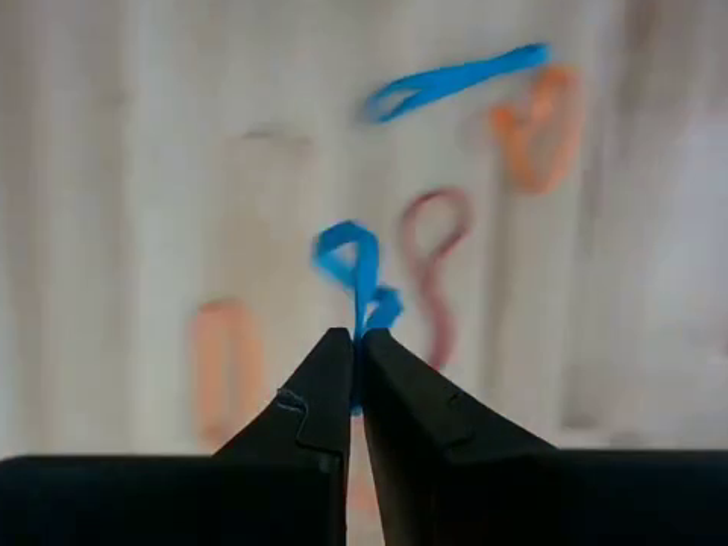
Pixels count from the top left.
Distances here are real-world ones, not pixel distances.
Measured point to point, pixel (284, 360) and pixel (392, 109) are 134 millimetres apart.
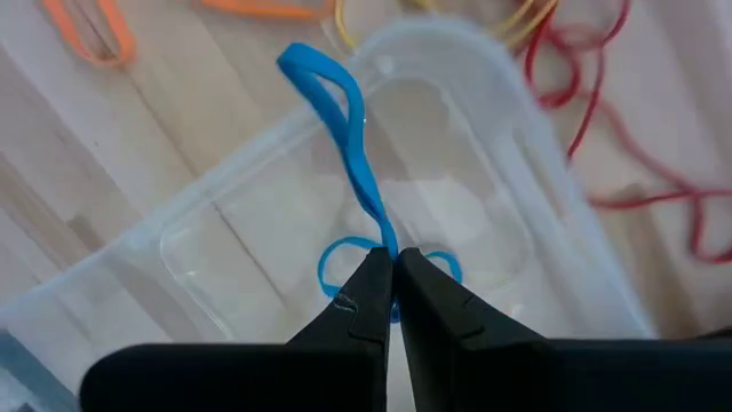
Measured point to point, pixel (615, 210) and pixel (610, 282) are 39 millimetres apart.
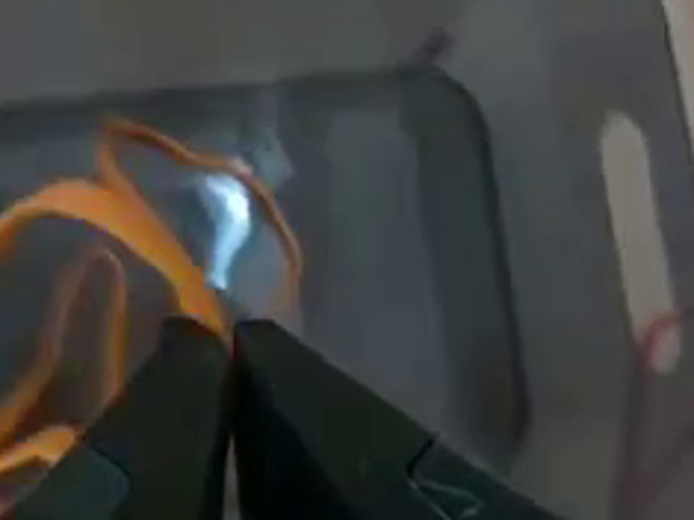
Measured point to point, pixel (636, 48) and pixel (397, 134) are 74 millimetres apart.
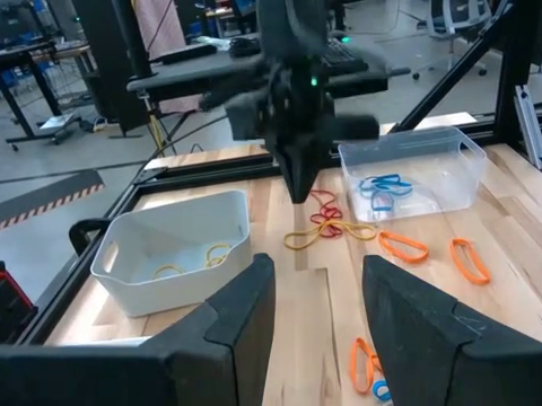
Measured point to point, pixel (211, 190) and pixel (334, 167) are 243 millimetres apart.
